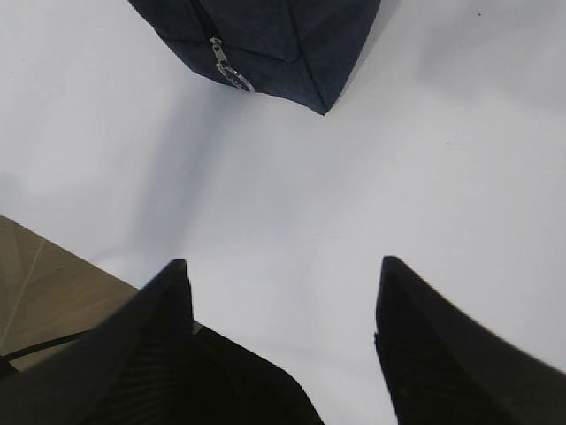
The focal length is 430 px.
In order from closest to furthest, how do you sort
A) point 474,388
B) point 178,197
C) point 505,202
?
point 474,388 < point 505,202 < point 178,197

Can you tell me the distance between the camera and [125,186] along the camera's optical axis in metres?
0.387

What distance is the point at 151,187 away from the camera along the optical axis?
37.9 centimetres

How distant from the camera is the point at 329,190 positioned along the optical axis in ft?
1.084

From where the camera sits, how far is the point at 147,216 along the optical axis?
1.236 feet

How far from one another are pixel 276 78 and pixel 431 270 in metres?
0.170

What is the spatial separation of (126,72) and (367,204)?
25.1cm

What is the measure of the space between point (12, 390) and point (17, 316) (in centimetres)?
160.1

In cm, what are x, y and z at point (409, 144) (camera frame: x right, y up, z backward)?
(9.1, 3.7, -31.7)

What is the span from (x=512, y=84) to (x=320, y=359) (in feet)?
0.774

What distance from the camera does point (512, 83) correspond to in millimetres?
301

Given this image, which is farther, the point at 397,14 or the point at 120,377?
the point at 397,14

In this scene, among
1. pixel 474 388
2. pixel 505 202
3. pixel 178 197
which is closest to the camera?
pixel 474 388

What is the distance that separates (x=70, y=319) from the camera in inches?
52.52

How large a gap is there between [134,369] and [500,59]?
12.38 inches

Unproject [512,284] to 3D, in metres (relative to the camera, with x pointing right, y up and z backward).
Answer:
(0.149, -0.058, -0.287)

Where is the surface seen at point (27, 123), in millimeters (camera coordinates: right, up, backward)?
(-252, 71, -430)

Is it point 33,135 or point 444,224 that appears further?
point 33,135

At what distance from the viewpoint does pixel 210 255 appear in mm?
354

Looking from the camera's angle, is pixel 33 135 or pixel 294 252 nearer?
pixel 294 252

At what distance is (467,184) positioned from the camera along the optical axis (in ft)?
0.990

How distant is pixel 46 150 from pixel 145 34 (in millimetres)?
146

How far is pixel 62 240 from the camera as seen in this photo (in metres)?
0.402
